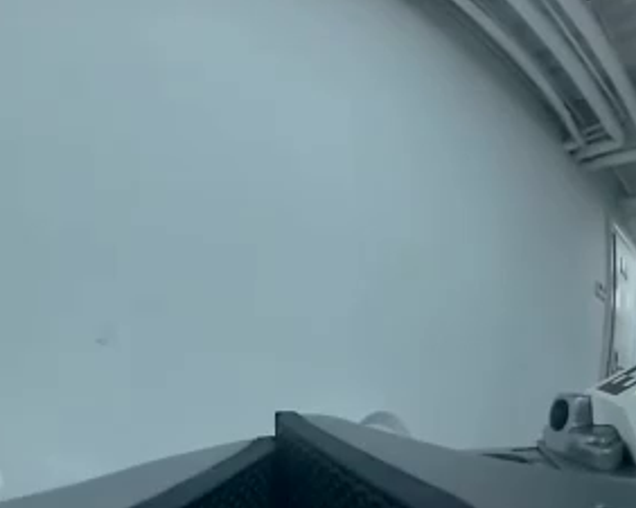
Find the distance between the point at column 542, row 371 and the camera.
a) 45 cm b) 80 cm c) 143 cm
c) 143 cm
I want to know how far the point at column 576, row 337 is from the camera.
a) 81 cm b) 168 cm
b) 168 cm
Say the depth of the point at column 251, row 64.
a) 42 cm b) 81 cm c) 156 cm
b) 81 cm
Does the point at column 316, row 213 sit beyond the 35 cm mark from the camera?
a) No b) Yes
b) Yes
